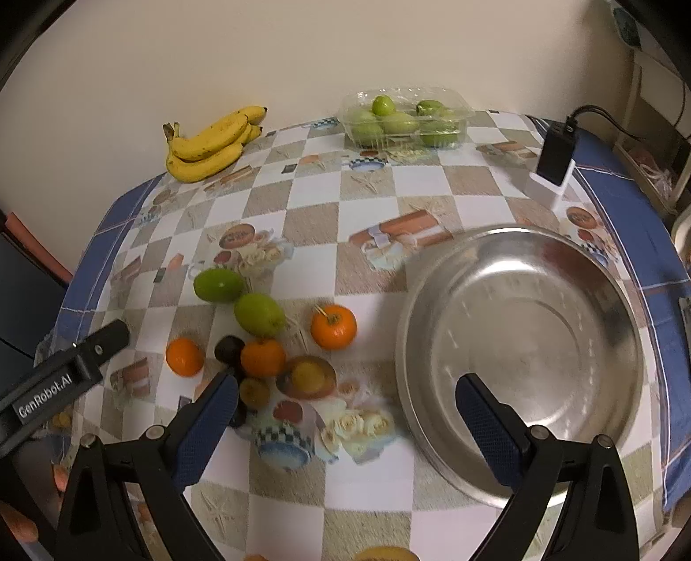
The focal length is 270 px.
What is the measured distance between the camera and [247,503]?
16.0cm

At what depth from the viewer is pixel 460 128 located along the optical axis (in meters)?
0.30

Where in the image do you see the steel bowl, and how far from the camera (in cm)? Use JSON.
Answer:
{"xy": [522, 349], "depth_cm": 18.7}

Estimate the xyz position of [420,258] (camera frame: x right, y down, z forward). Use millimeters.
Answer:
(71, -22, 253)

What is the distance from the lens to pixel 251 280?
0.918 ft

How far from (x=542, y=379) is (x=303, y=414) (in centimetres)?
20.2

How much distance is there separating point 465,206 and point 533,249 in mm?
95

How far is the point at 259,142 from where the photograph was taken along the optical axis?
0.46m

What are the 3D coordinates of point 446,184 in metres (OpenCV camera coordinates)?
(0.122, -0.119, 0.300)

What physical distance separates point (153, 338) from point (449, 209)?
0.38 m

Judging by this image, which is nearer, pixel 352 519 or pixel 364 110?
pixel 352 519

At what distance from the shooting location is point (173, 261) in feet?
1.08

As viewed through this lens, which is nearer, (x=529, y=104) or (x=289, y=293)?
(x=289, y=293)

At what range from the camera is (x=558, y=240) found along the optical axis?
197mm

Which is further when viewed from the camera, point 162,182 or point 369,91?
point 162,182

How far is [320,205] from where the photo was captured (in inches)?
12.41

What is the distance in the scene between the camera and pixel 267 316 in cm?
21.7

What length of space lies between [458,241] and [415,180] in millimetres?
131
